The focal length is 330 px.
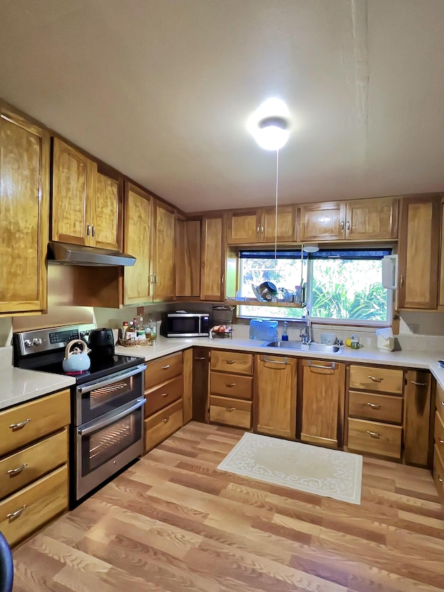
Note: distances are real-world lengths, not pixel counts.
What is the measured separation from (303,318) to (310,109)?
7.36ft

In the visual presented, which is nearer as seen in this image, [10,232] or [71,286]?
[10,232]

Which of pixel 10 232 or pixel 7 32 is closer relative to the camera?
pixel 7 32

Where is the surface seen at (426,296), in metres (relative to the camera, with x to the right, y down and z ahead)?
(1.75, 0.01, 2.80)

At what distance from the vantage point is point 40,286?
2.03 meters

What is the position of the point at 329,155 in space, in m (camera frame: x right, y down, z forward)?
(0.76, -1.00, 2.31)

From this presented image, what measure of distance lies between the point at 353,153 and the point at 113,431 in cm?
258

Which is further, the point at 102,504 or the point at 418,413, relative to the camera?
the point at 418,413

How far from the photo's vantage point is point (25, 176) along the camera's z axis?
1.90 meters

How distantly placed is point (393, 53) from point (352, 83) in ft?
0.69

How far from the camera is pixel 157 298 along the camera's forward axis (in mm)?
3291

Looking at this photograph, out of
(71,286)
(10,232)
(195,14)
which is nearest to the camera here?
(195,14)

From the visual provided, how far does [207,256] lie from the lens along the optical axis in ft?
12.0

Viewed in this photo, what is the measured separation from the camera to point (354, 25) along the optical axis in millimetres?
1237

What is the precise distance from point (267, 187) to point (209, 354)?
1.70 meters

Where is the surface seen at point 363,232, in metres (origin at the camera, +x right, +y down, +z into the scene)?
(1.30, -0.58, 3.01)

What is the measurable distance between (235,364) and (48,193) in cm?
214

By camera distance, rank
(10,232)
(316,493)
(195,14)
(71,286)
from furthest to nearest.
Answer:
1. (71,286)
2. (316,493)
3. (10,232)
4. (195,14)

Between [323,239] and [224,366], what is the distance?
61.8 inches

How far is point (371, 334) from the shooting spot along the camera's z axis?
3248 millimetres

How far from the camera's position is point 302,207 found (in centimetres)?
322

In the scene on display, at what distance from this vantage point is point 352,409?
279 centimetres

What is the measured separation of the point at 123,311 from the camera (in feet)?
10.7
